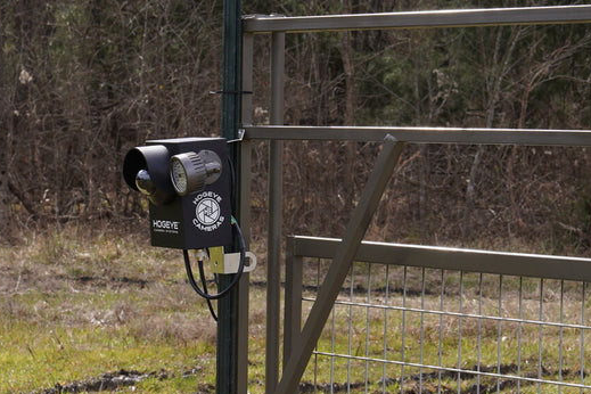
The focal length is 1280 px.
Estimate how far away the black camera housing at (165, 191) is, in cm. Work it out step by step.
Edge pixels: (177, 138), (177, 248)
Actual size ≈ 25.2 cm
Size in the image = 248 − 138 = 110 px
Depth = focal length × actual size ÷ size in the image = 1280 × 25.2 ÷ 110 = 293.2 cm
